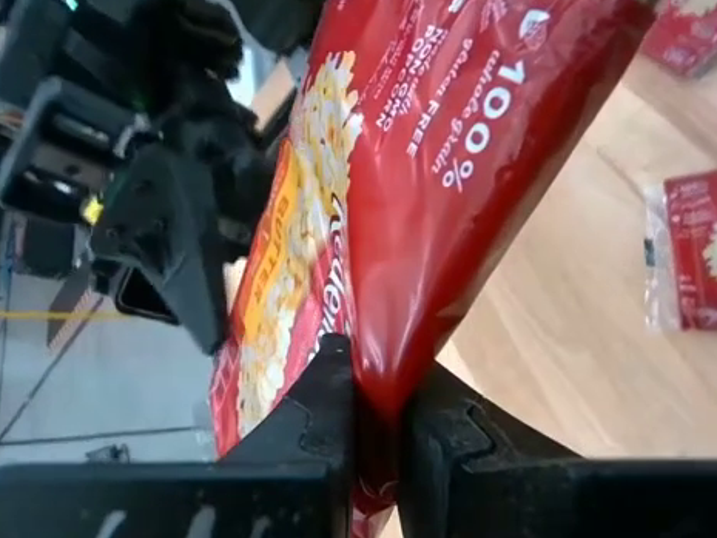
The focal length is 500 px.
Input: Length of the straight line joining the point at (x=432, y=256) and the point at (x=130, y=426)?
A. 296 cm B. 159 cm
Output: A. 296 cm
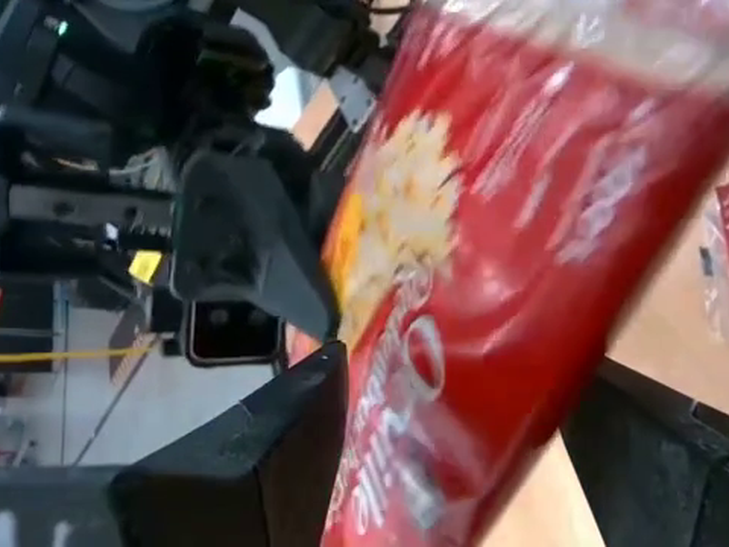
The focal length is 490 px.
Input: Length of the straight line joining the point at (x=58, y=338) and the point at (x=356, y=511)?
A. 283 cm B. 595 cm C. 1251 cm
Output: B. 595 cm
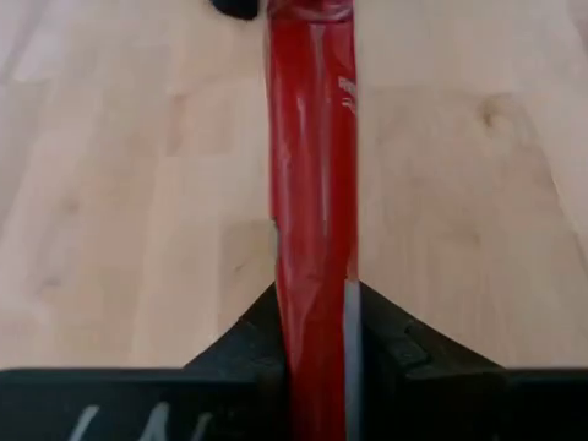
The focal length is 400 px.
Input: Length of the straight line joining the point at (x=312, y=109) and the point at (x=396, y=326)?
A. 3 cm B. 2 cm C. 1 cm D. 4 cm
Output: D. 4 cm
